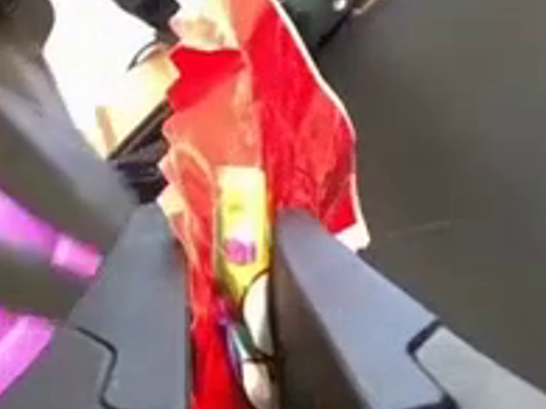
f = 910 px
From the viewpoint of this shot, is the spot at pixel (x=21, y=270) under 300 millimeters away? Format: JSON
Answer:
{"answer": true}
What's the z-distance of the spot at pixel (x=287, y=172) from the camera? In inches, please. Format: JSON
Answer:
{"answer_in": 4.2}
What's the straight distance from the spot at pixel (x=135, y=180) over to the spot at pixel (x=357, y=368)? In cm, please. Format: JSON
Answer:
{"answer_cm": 60.2}
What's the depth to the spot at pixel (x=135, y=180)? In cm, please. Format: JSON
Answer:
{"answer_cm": 66.1}
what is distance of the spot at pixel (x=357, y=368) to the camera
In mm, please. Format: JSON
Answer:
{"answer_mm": 70}
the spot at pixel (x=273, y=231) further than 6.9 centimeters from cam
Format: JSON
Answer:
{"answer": true}
